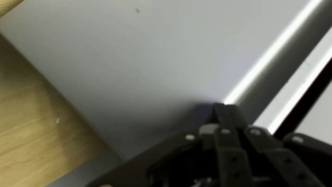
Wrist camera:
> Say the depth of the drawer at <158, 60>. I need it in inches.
7.6 inches
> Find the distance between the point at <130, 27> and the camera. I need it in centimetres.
20.7 centimetres
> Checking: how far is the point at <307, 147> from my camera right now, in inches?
4.5 inches
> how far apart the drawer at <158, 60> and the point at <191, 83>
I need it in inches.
1.2 inches
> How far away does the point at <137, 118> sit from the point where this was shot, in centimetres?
17.8 centimetres
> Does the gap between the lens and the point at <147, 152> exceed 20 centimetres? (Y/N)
N
